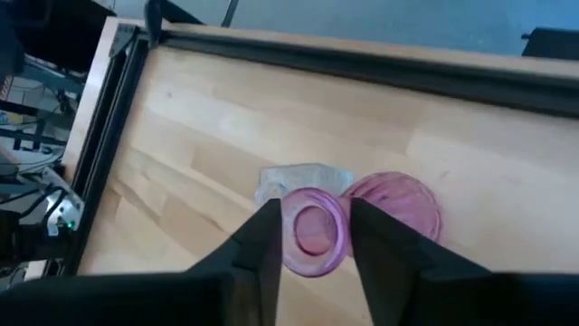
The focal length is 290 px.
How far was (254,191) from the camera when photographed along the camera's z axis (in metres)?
0.324

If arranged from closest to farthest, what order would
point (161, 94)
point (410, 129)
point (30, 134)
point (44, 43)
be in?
point (410, 129) → point (161, 94) → point (44, 43) → point (30, 134)

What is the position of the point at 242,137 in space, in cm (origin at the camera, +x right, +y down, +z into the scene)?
(-5.5, -3.1, 34.5)

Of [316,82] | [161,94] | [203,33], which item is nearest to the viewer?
[316,82]

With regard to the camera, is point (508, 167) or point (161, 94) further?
point (161, 94)

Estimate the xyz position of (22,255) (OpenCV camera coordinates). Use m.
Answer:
(-0.400, 0.137, 0.440)

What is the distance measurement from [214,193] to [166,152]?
4.66 inches

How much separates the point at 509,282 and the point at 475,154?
0.701 feet

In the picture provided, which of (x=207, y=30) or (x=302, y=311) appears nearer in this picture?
(x=302, y=311)

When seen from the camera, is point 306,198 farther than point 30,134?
No

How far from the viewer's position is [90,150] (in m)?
0.512

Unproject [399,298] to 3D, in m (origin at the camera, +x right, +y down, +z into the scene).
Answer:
(0.025, 0.030, 0.066)

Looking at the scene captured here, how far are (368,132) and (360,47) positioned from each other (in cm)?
7.8

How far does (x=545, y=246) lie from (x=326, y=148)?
0.174 metres

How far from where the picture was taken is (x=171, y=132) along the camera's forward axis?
0.420 m

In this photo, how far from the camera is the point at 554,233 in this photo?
187mm

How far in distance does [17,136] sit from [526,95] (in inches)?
118.60

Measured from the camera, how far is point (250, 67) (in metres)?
0.355

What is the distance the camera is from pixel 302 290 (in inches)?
10.90

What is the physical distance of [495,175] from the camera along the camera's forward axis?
0.208m

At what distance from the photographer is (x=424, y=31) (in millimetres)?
1090

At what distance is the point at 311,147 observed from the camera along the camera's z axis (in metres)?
0.294

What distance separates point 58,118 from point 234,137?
8.389ft
